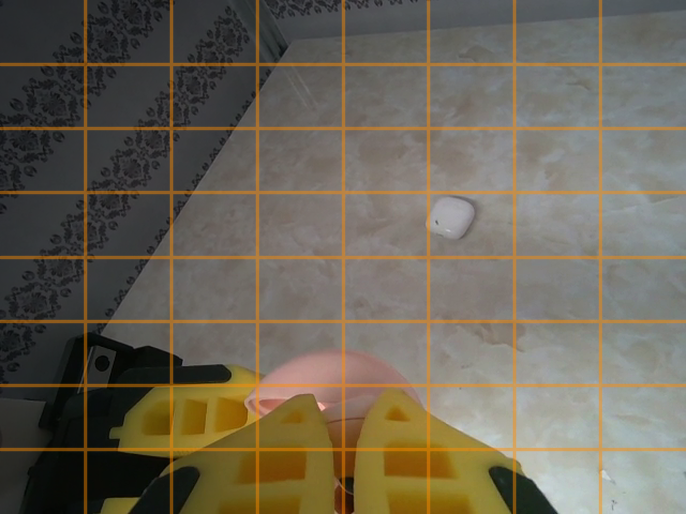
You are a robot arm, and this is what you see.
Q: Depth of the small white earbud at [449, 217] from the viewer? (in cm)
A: The distance from the camera to the small white earbud at [449, 217] is 44.0 cm.
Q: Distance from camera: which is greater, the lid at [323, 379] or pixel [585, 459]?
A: Comparing how far the lid at [323, 379] and pixel [585, 459] are from the camera, the farther is pixel [585, 459].
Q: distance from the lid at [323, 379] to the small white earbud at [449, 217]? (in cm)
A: Taking depth into account, the lid at [323, 379] and the small white earbud at [449, 217] are 36.7 cm apart.
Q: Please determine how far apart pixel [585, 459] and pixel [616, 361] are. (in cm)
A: The actual distance between pixel [585, 459] and pixel [616, 361] is close to 8.2 cm.
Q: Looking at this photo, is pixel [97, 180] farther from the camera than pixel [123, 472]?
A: Yes.
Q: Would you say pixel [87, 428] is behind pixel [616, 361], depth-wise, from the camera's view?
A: No.
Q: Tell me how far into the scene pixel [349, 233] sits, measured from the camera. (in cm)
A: Looking through the camera, pixel [349, 233] is about 50.9 cm away.
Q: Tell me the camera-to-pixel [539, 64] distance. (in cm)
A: From the lens, pixel [539, 64] is about 51.5 cm away.
